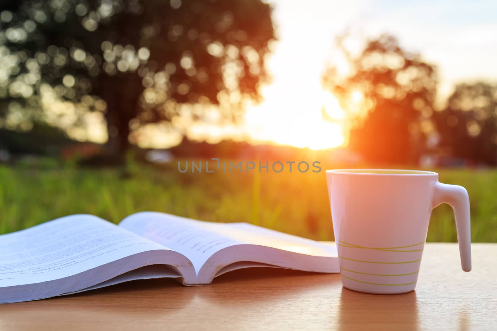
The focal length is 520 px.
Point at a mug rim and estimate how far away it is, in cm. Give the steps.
Pixel: (381, 172)
Edge pixels: (326, 171), (437, 173)
Apparent span = √((437 - 326)² + (173 - 171)²) = 111 px
Real span ≈ 9.0 cm
Distance = focal length × real span / apparent span = 520 × 9.0 / 111 = 42.2 cm
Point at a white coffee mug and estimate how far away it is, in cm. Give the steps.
Pixel: (389, 225)
Edge pixels: (337, 248), (467, 193)
Apparent span = √((467 - 337)² + (248 - 193)²) = 141 px
Real span ≈ 10.4 cm
Distance = focal length × real span / apparent span = 520 × 10.4 / 141 = 38.4 cm
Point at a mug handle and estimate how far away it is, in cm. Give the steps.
Pixel: (459, 215)
Edge pixels: (448, 184), (471, 270)
Apparent span = √((471 - 448)² + (270 - 184)²) = 89 px
Real span ≈ 6.6 cm
Distance = focal length × real span / apparent span = 520 × 6.6 / 89 = 38.6 cm
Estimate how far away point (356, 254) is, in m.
0.386
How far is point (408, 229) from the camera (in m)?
0.376
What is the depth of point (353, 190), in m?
0.378
